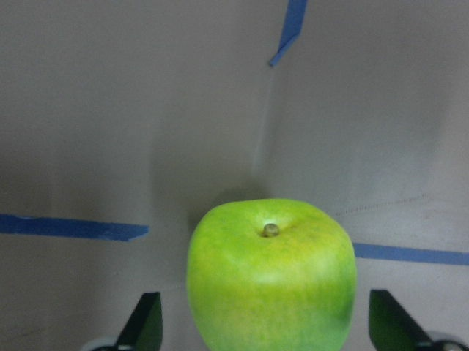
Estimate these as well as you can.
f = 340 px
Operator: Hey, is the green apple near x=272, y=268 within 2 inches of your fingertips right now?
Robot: Yes.
